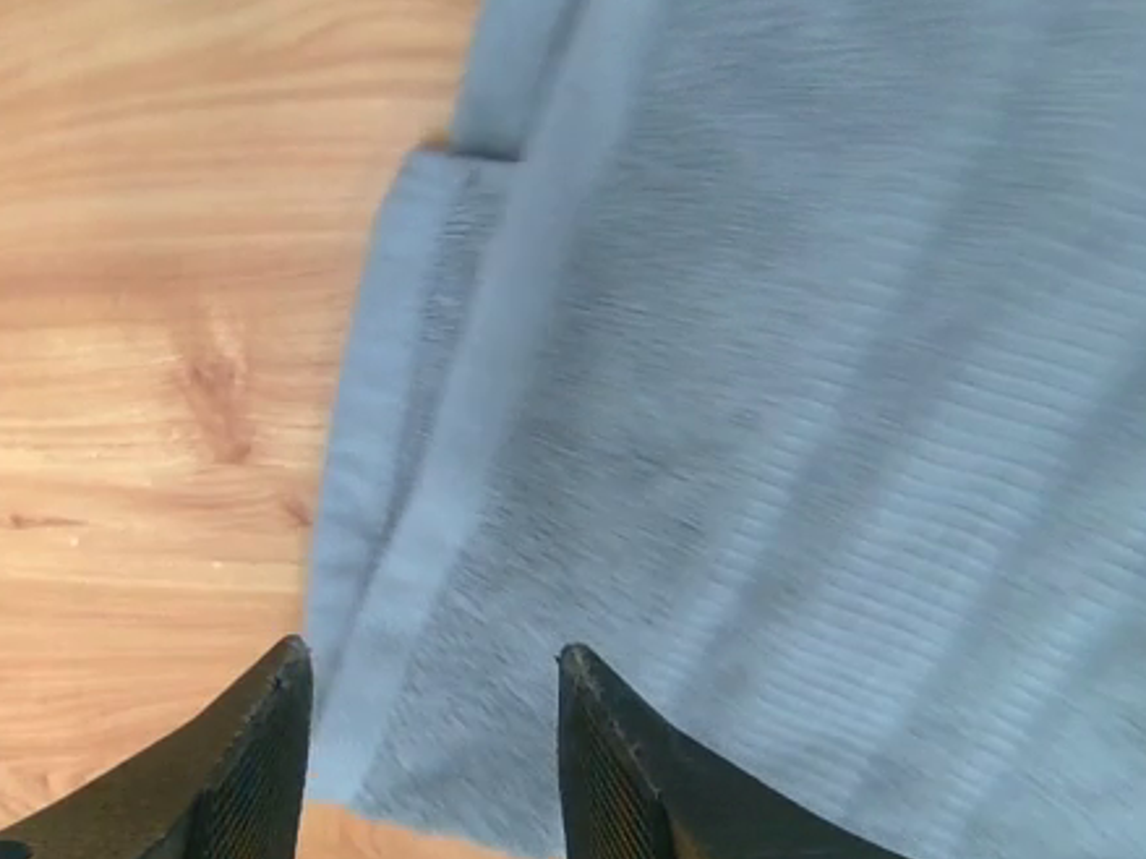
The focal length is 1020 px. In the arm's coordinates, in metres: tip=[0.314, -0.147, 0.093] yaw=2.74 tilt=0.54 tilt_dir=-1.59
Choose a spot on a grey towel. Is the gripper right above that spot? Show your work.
Grey towel: at (815, 382)
Going straight down, the gripper lands at: (519, 494)
Error right in the picture ≈ 0.059 m
Error up in the picture ≈ 0.028 m
Picture right, in the arm's axes = (cos(yaw), sin(yaw)) = (cos(2.74), sin(2.74)) = (-0.920, 0.391)
Picture up, in the arm's axes = (-sin(yaw), cos(yaw)) = (-0.391, -0.920)
Move = error right × picture right + error up × picture up = 0.059 × (-0.920, 0.391) + 0.028 × (-0.391, -0.920) = (-0.065, -0.003) m
Target = tip + move = (0.314, -0.147) + (-0.065, -0.003) = (0.249, -0.150) m
Length of the move = √((-0.065)² + (-0.003)²) = 0.065 m
Lined up (within 0.02 m)? 0.065 ≥ 0.02, so no
